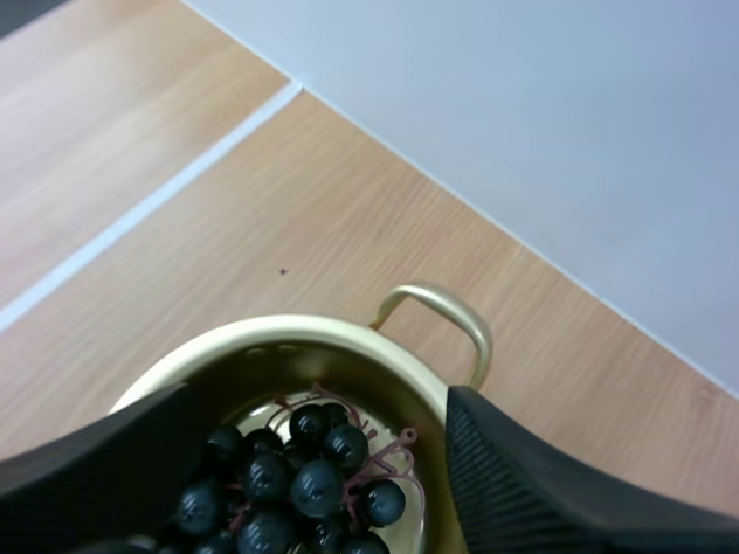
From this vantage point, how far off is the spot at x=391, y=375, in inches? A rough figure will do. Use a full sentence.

The camera sees the spot at x=391, y=375 at a depth of 7 inches.

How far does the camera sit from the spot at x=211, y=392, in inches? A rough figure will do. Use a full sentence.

The spot at x=211, y=392 sits 8 inches from the camera.

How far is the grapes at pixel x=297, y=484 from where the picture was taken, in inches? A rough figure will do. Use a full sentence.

The grapes at pixel x=297, y=484 has a depth from the camera of 6 inches.

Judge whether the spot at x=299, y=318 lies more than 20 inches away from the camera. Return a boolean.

false

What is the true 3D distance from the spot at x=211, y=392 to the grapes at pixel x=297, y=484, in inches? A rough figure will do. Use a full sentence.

distance from the spot at x=211, y=392 to the grapes at pixel x=297, y=484 is roughly 3 inches

